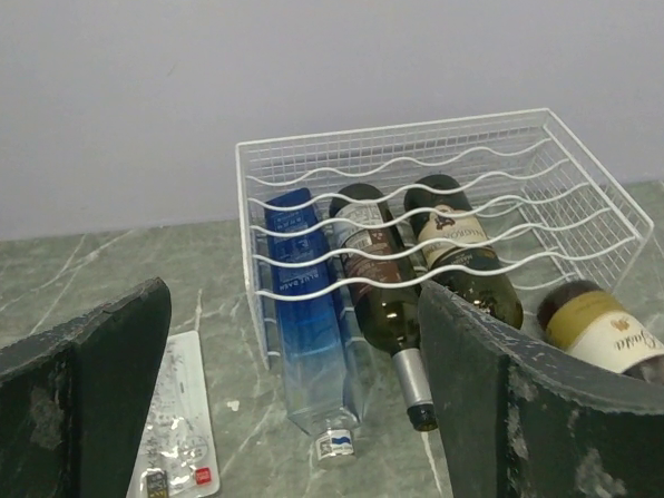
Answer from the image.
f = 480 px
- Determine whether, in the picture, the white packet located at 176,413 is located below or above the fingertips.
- The white packet located at 176,413 appears below the fingertips in the picture.
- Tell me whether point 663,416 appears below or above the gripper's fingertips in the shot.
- In the shot, point 663,416 is below the gripper's fingertips.
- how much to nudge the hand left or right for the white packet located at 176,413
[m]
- About 0.128 m left.
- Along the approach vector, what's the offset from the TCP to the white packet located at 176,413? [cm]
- About 7.7 cm along the axis.
